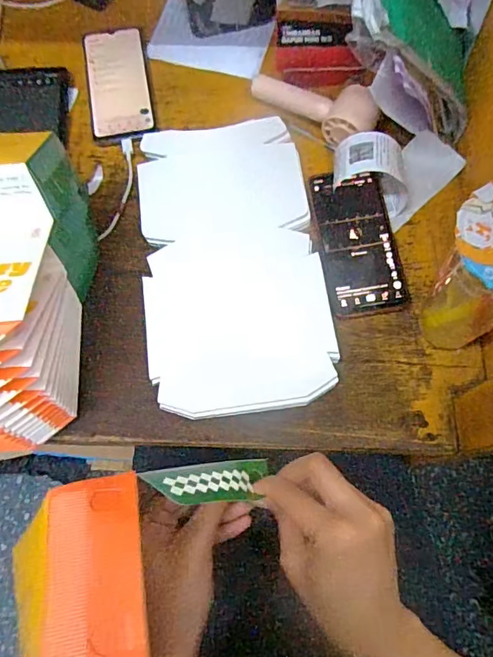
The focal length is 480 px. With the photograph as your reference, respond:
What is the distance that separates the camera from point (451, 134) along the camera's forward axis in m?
0.54

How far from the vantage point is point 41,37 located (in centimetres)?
61.3

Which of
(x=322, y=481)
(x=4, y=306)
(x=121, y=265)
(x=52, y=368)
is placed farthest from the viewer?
(x=121, y=265)

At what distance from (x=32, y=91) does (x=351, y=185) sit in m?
0.40

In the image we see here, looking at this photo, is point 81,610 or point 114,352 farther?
point 114,352

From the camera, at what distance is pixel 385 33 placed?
1.353 ft

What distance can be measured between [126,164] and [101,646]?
479 mm

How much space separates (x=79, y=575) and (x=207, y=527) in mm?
99

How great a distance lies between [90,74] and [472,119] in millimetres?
448

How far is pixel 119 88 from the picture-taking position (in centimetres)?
58.2

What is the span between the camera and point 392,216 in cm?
51.8

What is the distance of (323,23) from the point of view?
0.54 metres

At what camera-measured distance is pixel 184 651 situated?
293mm

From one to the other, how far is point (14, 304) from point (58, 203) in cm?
11.6

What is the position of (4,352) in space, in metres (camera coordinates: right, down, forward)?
(-0.175, 0.017, 0.352)

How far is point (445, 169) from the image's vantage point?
52.2 cm

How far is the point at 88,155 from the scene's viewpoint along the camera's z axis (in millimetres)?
563

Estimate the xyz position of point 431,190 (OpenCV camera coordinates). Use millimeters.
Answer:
(202, -151, 520)

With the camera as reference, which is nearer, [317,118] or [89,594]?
[89,594]

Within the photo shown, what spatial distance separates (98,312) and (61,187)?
129 millimetres

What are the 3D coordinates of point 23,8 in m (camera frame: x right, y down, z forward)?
(-0.287, -0.412, 0.629)

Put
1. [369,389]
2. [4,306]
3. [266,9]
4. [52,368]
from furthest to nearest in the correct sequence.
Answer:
[266,9], [369,389], [52,368], [4,306]
